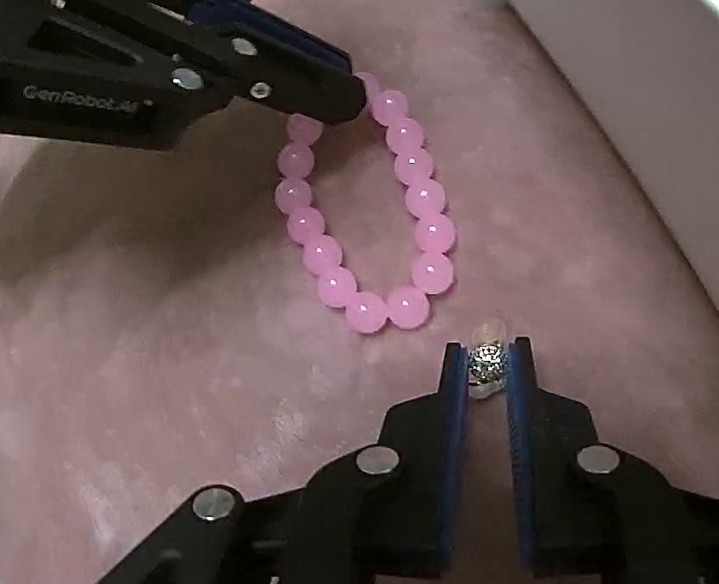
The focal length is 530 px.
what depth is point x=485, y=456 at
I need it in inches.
About 5.0 in.
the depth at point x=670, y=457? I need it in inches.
The depth is 4.4 in.
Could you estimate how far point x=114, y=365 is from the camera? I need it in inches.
The camera is 6.7 in from point x=114, y=365.
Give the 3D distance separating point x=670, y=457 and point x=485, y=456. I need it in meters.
The distance is about 0.047 m.
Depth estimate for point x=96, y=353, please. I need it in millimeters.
About 174 mm from the camera.
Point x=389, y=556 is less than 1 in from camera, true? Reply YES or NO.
NO
